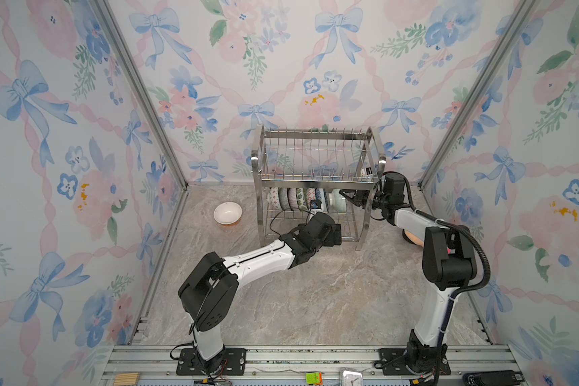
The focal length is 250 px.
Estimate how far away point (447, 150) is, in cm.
107.5
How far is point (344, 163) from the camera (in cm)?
110.6
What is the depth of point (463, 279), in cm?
56.1
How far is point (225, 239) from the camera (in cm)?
103.6
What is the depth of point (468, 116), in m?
0.957
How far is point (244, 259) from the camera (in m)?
0.523
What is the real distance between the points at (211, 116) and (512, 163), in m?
1.052
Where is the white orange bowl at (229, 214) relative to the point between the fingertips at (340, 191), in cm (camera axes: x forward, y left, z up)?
13.3, 45.1, -8.8
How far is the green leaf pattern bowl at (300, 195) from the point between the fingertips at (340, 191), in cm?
16.3
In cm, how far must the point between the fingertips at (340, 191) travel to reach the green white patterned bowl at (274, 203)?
26.7
